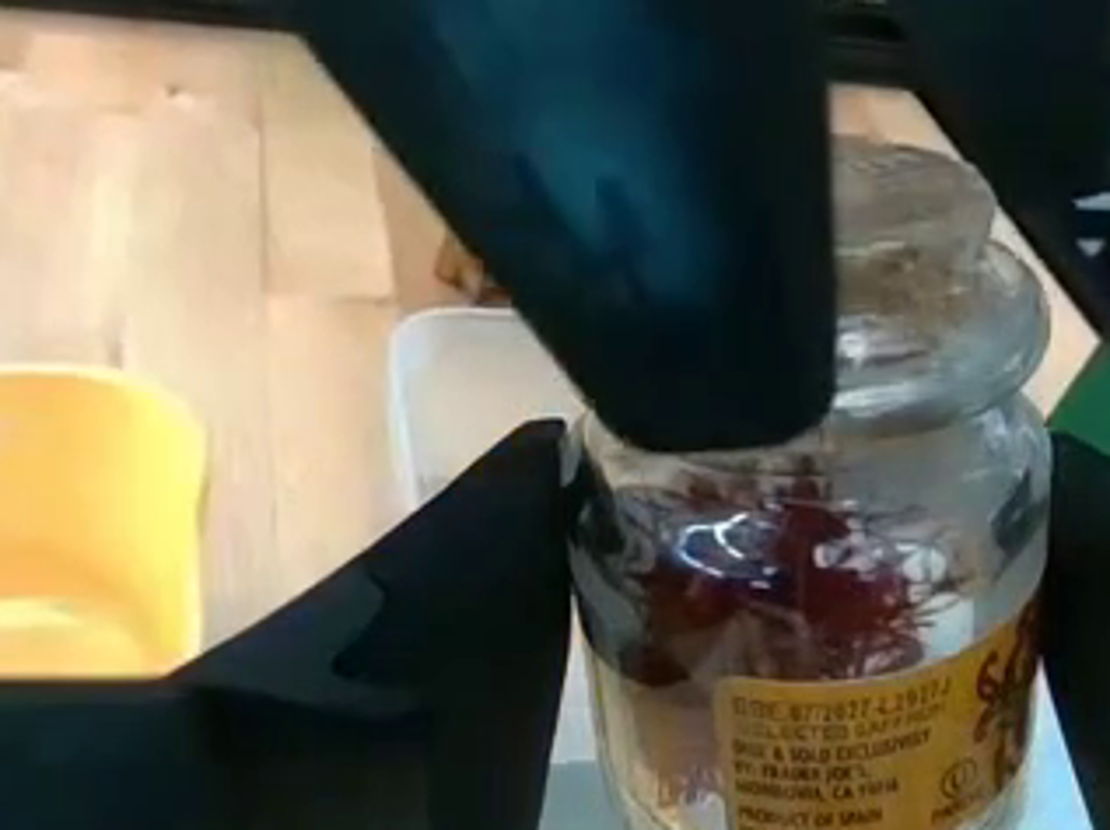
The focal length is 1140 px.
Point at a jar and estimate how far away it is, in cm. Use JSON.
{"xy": [810, 569], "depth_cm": 7.8}
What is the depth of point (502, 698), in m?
0.075
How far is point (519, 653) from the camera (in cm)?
8.0
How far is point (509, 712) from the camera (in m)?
0.077
